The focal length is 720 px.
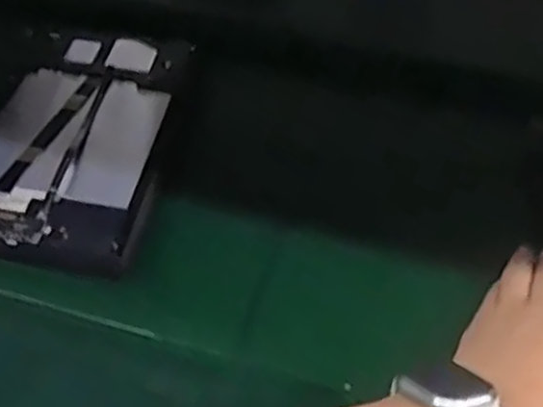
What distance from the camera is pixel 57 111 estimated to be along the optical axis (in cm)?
57.1

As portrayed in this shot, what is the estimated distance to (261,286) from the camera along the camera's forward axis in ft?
1.641

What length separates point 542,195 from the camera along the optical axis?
563mm

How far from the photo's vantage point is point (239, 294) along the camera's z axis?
0.498 m

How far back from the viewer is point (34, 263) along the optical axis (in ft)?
1.602

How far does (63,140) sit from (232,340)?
211 millimetres

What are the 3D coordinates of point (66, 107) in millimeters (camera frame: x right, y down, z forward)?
(-167, -79, 574)

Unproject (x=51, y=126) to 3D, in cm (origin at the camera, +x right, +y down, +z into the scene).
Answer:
(-17.5, -6.2, 55.9)

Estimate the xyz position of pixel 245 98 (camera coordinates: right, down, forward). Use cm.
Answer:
(-2.6, -10.0, 66.9)

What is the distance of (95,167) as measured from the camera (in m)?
0.557

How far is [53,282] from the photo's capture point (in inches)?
18.93

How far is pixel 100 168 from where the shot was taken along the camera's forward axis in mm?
560

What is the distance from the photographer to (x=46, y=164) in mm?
532
